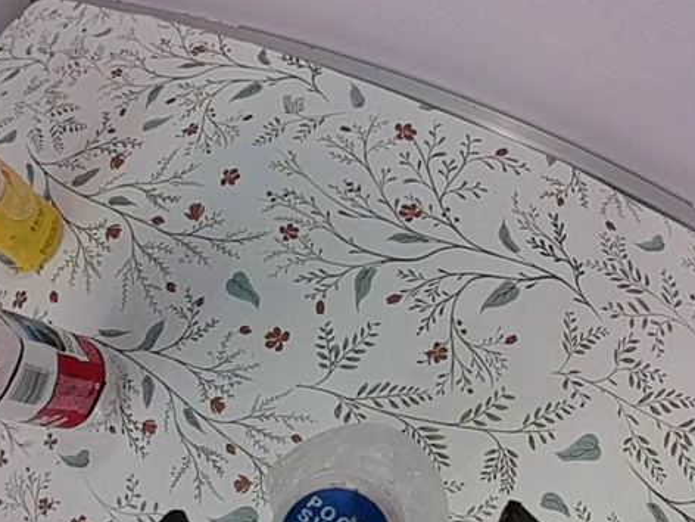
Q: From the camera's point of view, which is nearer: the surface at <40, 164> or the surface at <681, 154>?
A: the surface at <681, 154>
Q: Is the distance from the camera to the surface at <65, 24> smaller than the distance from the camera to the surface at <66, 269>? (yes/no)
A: no
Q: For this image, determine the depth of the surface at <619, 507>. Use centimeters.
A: about 26.6 cm
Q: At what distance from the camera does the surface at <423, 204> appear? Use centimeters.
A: about 36.9 cm
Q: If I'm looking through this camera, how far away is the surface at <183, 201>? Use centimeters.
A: about 39.0 cm
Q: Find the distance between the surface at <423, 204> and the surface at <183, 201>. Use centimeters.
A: about 19.0 cm
